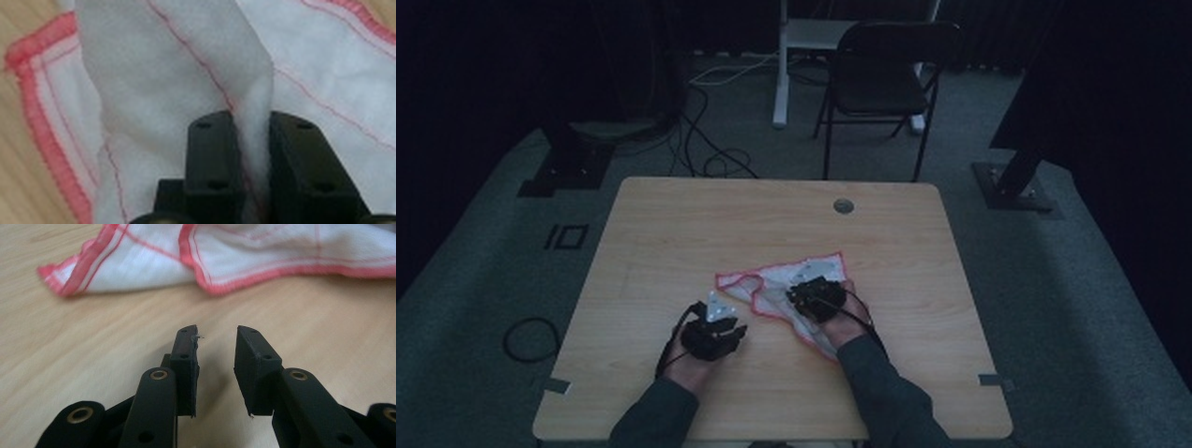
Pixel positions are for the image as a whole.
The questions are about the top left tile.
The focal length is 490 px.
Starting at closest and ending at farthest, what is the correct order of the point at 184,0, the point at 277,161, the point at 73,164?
the point at 277,161 → the point at 184,0 → the point at 73,164

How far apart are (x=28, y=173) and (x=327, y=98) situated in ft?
0.33

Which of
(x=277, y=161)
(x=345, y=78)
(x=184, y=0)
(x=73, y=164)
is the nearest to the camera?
(x=277, y=161)

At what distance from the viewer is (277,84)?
0.17m

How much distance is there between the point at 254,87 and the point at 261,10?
8.3 centimetres

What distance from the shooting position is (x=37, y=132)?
15.4 cm

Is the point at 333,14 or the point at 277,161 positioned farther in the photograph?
the point at 333,14

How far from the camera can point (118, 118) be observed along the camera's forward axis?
0.403ft

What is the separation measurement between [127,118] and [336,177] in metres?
0.06

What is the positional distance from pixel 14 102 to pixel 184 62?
7.3cm

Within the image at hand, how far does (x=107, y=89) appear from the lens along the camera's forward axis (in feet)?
0.41

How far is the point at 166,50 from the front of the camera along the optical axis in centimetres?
11.6

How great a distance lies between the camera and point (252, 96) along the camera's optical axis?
112 mm

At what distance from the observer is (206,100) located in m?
0.11

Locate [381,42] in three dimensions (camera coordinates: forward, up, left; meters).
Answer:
(0.185, 0.026, -0.069)

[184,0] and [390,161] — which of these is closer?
[184,0]

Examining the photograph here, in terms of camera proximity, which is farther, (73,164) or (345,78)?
(345,78)

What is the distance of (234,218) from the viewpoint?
0.08 meters

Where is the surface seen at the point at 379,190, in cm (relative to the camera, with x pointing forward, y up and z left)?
(15.5, -2.5, -5.8)

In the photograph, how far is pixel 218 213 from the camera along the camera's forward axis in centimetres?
7.6

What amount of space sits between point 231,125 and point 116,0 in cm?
4.3

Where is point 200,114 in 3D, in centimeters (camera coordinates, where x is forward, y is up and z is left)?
(11.4, -0.1, -0.1)
